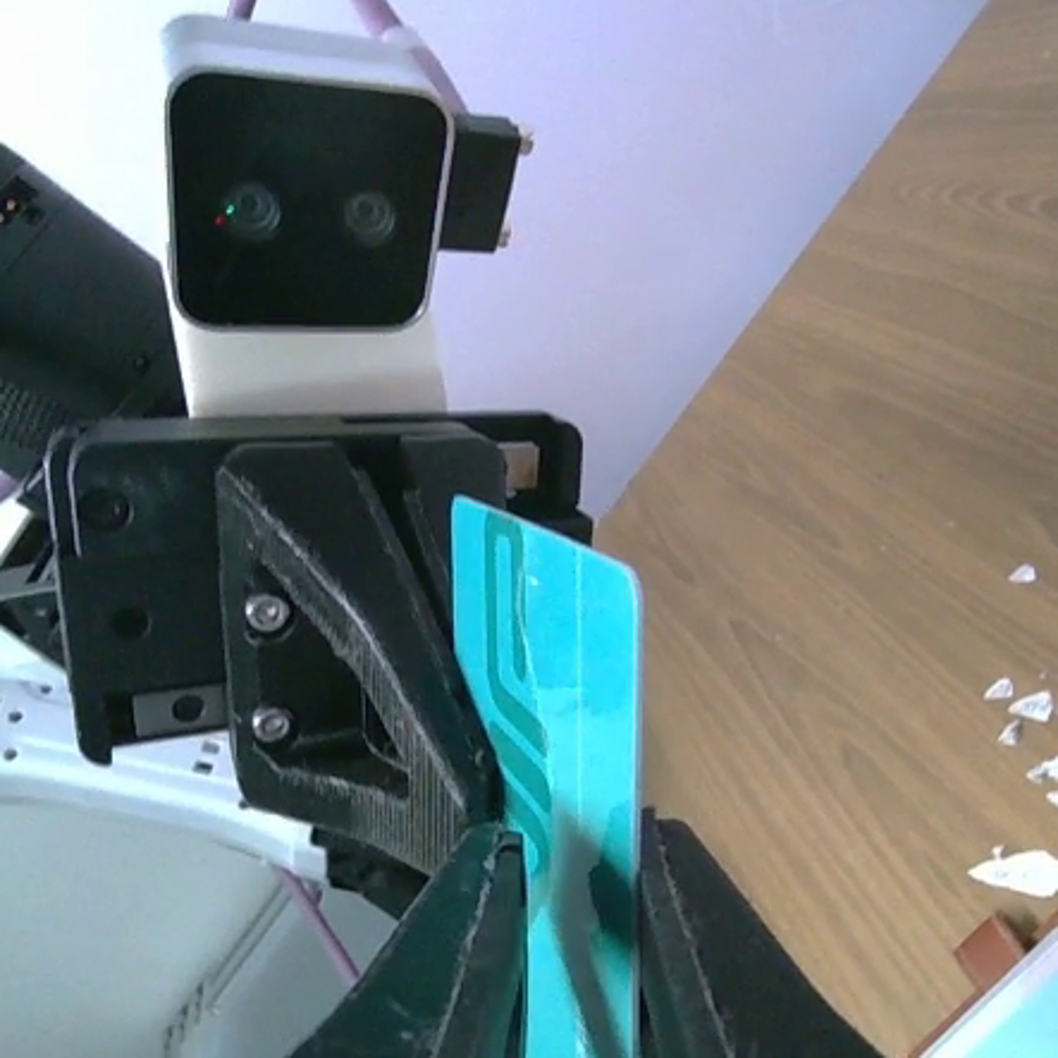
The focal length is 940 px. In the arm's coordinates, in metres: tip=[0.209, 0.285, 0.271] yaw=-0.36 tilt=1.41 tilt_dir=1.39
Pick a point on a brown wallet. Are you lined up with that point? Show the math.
Brown wallet: pixel (987, 954)
Spot straight below the gripper: (579, 871)
Error right in the picture ≈ -0.075 m, after correcting for the viewing angle (in raw pixels, the point is right of the landing spot)
Error up in the picture ≈ 0.100 m, after correcting for the viewing angle (in raw pixels, the point is below the landing spot)
Picture right, in the arm's axes = (cos(yaw), sin(yaw)) = (cos(-0.36), sin(-0.36)) = (0.936, -0.352)
Picture up, in the arm's axes = (-sin(yaw), cos(yaw)) = (0.352, 0.936)
Move = error right · picture right + error up · picture up = -0.075 · (0.936, -0.352) + 0.100 · (0.352, 0.936) = (-0.035, 0.120) m
New position = tip + move = (0.209, 0.285) + (-0.035, 0.120) = (0.174, 0.405) m
Distance to move = √((-0.035)² + 0.120²) = 0.125 m
Lined up (within 0.02 m)? 0.125 ≥ 0.02, so no
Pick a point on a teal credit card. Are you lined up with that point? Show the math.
Teal credit card: pixel (548, 607)
Spot straight below the gripper: (579, 871)
Error right in the picture ≈ 0.014 m, after correcting for the viewing angle (in raw pixels, the point is left of the landing spot)
Error up in the picture ≈ 0.017 m
Picture right, in the arm's axes = (cos(yaw), sin(yaw)) = (cos(-0.36), sin(-0.36)) = (0.936, -0.352)
Picture up, in the arm's axes = (-sin(yaw), cos(yaw)) = (0.352, 0.936)
Move = error right · picture right + error up · picture up = 0.014 · (0.936, -0.352) + 0.017 · (0.352, 0.936) = (0.019, 0.011) m
New position = tip + move = (0.209, 0.285) + (0.019, 0.011) = (0.228, 0.296) m
Distance to move = √(0.019² + 0.011²) = 0.022 m
Lined up (within 0.02 m)? 0.022 ≥ 0.02, so no
